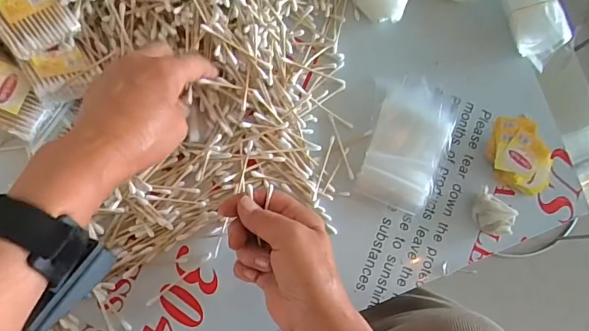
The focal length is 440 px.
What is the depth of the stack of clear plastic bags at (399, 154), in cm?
44.4
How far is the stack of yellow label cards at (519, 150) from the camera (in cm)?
45.5
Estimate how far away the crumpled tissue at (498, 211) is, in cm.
44.2
